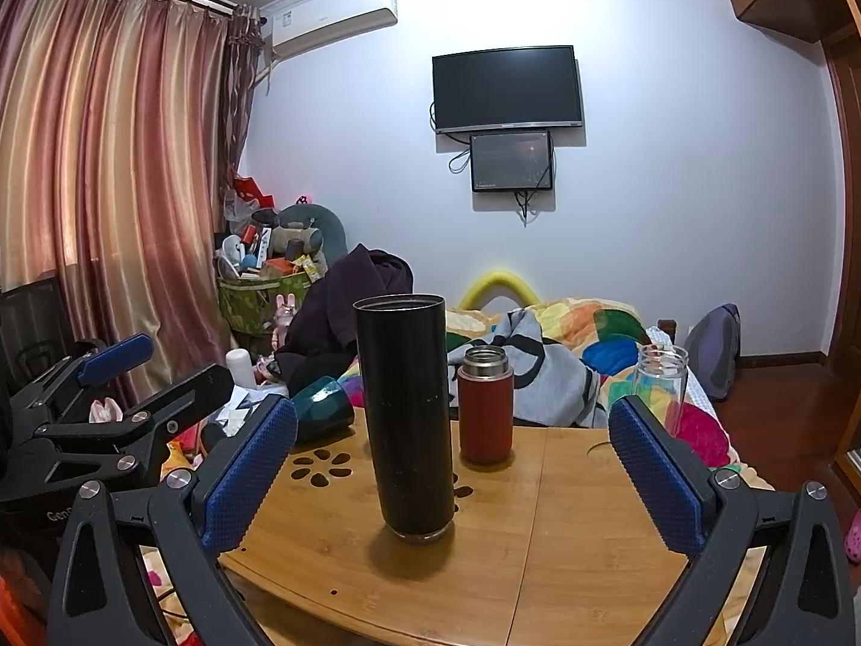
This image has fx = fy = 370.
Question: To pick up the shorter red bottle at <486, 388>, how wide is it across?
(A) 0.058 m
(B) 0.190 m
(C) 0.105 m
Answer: (A) 0.058 m

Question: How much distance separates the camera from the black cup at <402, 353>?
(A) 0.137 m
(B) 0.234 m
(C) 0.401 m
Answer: (B) 0.234 m

